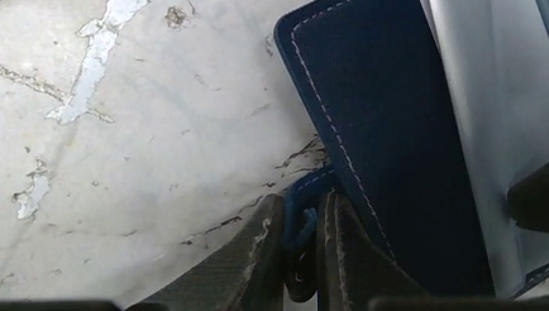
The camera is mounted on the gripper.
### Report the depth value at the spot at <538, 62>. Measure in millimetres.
about 149 millimetres

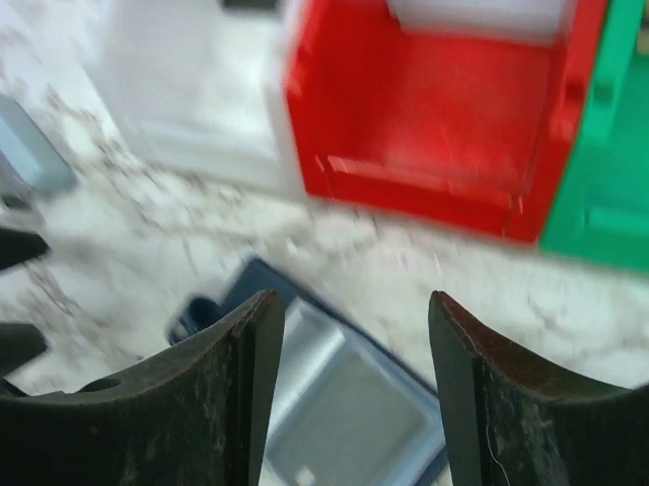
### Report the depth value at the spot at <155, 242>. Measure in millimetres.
about 314 millimetres

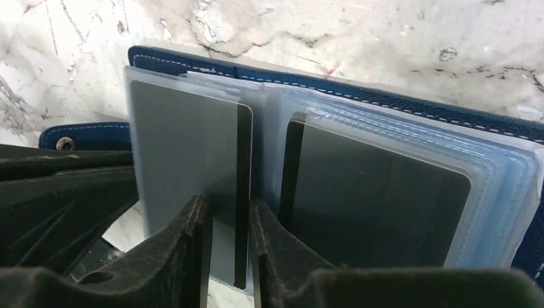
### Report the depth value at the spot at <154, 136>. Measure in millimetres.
about 149 millimetres

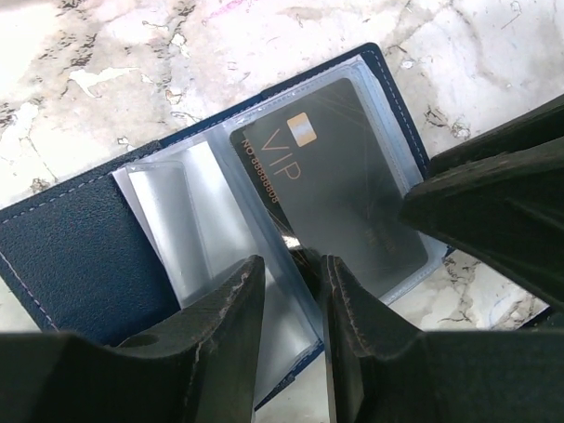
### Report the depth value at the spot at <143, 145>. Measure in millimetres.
about 146 millimetres

